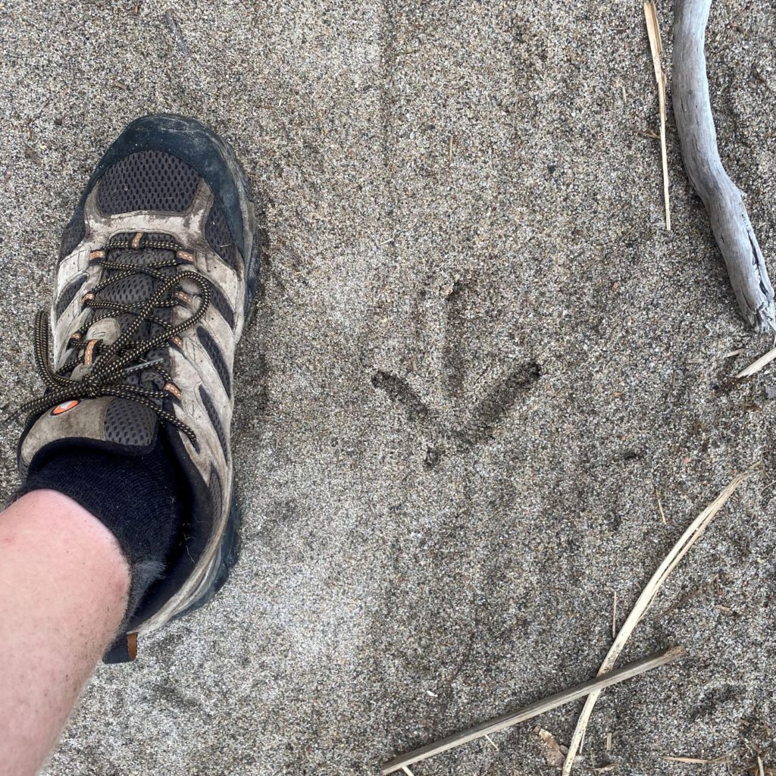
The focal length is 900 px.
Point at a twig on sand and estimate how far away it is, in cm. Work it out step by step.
Position in the image: (699, 760)
Edge pixels: (663, 758), (730, 761)
Span in pixels = √((730 - 663)² + (761 - 758)²) = 67 px
Real span ≈ 4.0 cm
Distance from the camera = focal length · real span / span in pixels = 900 · 4.0 / 67 = 53.7 cm
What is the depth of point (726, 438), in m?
0.53
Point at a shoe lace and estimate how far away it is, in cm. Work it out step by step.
Position in the image: (126, 344)
Edge pixels: (28, 421), (189, 252)
Span in pixels = √((189 - 28)² + (421 - 252)²) = 233 px
Real span ≈ 12.8 cm
Distance from the camera = focal length · real span / span in pixels = 900 · 12.8 / 233 = 49.4 cm
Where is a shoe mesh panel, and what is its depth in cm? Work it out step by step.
Position in the image: (148, 184)
Edge pixels: (98, 189), (198, 178)
Span in pixels = √((198 - 98)² + (189 - 178)²) = 101 px
Real span ≈ 6.0 cm
Distance from the camera = focal length · real span / span in pixels = 900 · 6.0 / 101 = 53.5 cm
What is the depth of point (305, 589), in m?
0.54
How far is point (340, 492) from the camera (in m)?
0.54
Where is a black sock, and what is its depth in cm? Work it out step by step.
Position in the image: (124, 502)
Edge pixels: (57, 450), (179, 546)
Span in pixels = √((179 - 57)² + (546 - 450)²) = 155 px
Real span ≈ 7.7 cm
Distance from the camera = focal length · real span / span in pixels = 900 · 7.7 / 155 = 44.7 cm
